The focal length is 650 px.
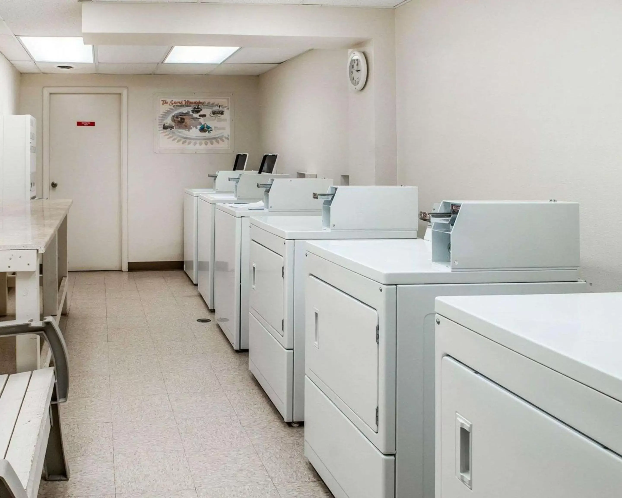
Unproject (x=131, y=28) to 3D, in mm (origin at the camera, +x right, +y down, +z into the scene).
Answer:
(-1095, -1344, 3949)

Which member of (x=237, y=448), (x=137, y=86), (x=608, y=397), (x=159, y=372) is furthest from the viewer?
(x=137, y=86)

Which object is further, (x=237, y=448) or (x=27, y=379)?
(x=237, y=448)

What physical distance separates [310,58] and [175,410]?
3.44 m

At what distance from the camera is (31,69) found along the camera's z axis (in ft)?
21.8

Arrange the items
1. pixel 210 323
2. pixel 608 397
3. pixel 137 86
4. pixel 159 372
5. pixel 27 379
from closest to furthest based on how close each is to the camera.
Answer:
pixel 608 397, pixel 27 379, pixel 159 372, pixel 210 323, pixel 137 86

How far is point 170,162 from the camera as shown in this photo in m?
7.29

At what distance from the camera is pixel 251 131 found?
7.47 meters

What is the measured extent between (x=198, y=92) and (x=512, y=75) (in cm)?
495

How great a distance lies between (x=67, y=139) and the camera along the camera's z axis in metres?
7.12

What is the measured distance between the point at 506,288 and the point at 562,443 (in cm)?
91

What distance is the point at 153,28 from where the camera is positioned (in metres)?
3.96

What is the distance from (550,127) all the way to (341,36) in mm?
1853

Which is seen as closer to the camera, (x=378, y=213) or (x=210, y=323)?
(x=378, y=213)

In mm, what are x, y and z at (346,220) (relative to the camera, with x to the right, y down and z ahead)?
(164, -129, 2971)

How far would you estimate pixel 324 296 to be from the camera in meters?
2.21

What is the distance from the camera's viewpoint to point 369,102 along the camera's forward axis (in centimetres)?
416

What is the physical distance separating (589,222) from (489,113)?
86cm

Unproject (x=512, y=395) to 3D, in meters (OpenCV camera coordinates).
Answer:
(0.35, 0.25, 1.13)

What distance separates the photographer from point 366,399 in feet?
6.15

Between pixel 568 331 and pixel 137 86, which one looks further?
pixel 137 86

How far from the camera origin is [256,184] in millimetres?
5090

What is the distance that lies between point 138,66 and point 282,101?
1.53m
